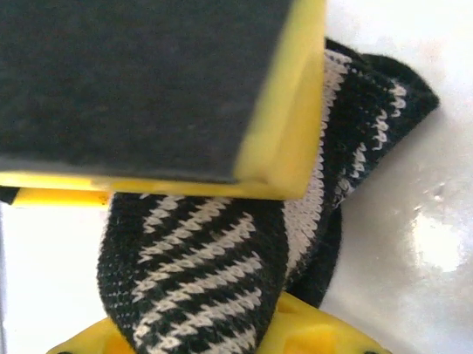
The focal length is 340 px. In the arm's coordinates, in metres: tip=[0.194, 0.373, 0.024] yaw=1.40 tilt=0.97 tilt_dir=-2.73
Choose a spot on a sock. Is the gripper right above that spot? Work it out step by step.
Sock: pixel (195, 270)
Going straight down, the gripper lands at: (237, 311)
Error right in the image ~ 0.023 m (measured parallel to the ground, though from here the point appears left of the landing spot)
Error up in the image ~ 0.009 m
Image right, in the arm's axes = (cos(yaw), sin(yaw)) = (cos(1.40), sin(1.40)) = (0.170, 0.985)
Image up, in the arm's axes = (-sin(yaw), cos(yaw)) = (-0.985, 0.170)
Move = error right * image right + error up * image up = 0.023 * (0.170, 0.985) + 0.009 * (-0.985, 0.170) = (-0.005, 0.024) m
New position = tip + move = (0.194, 0.373) + (-0.005, 0.024) = (0.189, 0.397) m
Distance to move = sqrt((-0.005)**2 + 0.024**2) = 0.025 m
Lined up (within 0.02 m)? 0.025 >= 0.02, so no
